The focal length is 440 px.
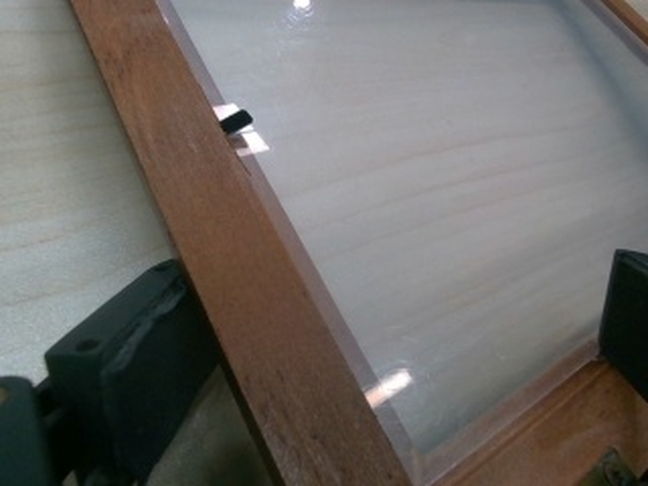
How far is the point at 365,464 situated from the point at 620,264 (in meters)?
0.063

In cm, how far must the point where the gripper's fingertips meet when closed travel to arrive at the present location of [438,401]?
4.0

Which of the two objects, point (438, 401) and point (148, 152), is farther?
point (438, 401)

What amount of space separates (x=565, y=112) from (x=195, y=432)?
20.9cm

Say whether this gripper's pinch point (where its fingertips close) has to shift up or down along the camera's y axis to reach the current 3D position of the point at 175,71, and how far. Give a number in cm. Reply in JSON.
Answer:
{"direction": "up", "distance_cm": 4.2}

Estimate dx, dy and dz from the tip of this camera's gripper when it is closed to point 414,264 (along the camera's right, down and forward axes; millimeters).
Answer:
(8, -1, 24)

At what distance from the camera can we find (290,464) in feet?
0.205

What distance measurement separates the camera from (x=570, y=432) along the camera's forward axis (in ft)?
0.268

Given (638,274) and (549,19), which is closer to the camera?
(638,274)

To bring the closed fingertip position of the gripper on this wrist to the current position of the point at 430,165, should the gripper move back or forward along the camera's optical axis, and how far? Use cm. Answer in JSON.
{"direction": "forward", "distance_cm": 4.3}

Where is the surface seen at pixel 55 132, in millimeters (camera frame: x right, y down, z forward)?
(-65, -27, 113)

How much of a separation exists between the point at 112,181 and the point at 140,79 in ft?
0.112

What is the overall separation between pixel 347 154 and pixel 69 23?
0.279 ft

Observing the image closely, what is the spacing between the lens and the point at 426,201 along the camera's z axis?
148mm

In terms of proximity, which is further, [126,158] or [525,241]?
[525,241]

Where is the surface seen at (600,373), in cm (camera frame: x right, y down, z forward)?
(6.0, 2.8, 8.9)

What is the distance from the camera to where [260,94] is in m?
0.140

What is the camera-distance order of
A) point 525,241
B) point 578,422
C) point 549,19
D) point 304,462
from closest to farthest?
1. point 304,462
2. point 578,422
3. point 525,241
4. point 549,19

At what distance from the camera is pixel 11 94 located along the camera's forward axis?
4.46 inches

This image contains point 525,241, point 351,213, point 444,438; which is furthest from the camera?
point 525,241

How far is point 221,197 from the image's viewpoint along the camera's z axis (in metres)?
0.080

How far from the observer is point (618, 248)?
0.178m

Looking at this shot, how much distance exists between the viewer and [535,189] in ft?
0.566

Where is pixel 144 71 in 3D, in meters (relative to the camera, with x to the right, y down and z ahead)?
(-0.035, -0.034, 0.090)

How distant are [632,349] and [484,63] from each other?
0.501 ft

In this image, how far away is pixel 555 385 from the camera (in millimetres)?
89

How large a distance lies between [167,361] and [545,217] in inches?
5.98
